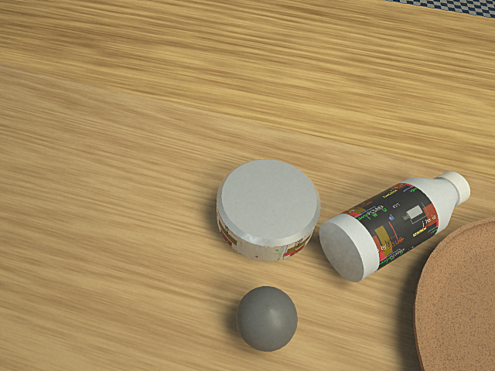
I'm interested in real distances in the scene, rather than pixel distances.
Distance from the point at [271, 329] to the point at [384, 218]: 11.6cm
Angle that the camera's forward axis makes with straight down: 36°
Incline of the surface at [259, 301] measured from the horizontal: 24°
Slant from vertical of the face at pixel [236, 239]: 1°
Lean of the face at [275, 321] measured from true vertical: 67°
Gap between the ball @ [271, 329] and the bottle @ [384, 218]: 5.4cm
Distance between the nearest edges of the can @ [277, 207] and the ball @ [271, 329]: 2.9cm
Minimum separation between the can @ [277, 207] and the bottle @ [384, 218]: 0.4cm
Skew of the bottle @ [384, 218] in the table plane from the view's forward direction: 55°
